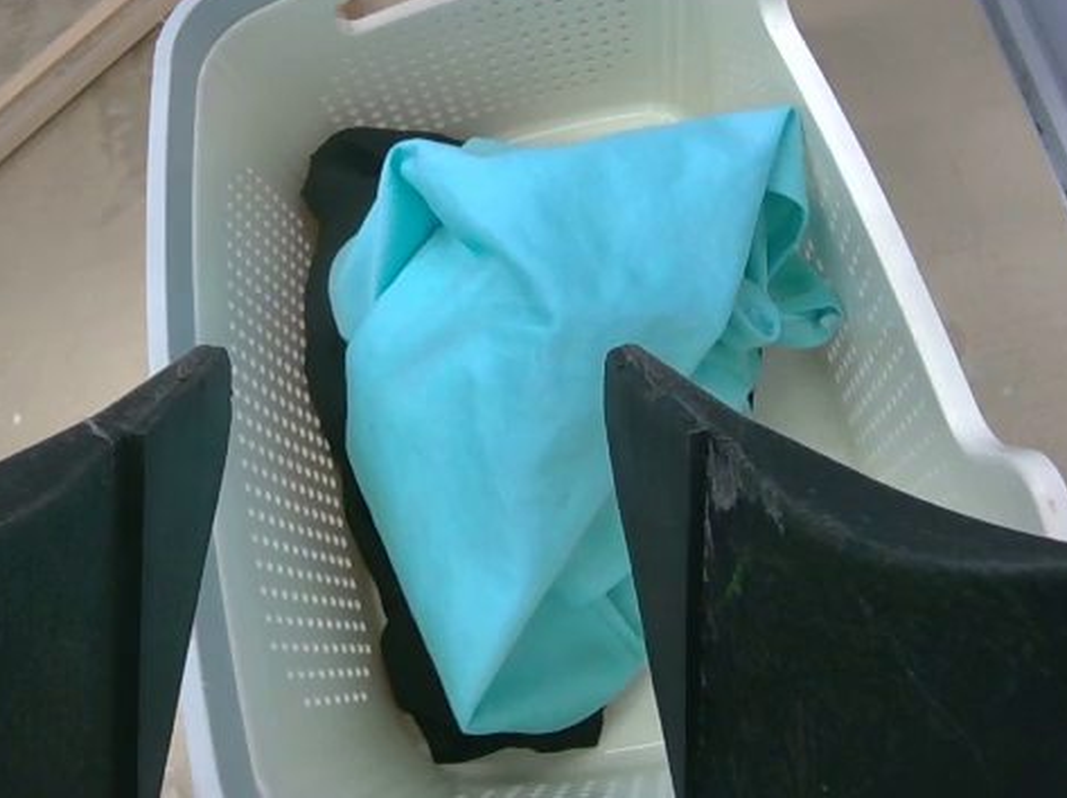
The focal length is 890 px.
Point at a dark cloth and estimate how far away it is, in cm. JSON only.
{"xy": [341, 179], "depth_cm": 47.3}
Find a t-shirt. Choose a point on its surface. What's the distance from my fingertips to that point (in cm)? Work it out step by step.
Where the fingertips would meet: at (416, 363), depth ≈ 15.0 cm
T-shirt: at (522, 370), depth ≈ 32.8 cm
Forward = object depth - fingertip depth = 32.8 - 15.0 = 17.8 cm
Right of the fingertips ≈ 3.8 cm
Down from the fingertips ≈ 2.2 cm
Distance = sqrt(forward^2 + right^2 + down^2) = sqrt(17.8^2 + 3.8^2 + 2.2^2) = 18.3 cm
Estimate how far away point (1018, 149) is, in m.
0.472
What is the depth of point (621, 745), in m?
0.403
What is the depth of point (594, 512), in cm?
34.0
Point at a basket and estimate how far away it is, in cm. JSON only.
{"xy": [635, 21], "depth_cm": 46.1}
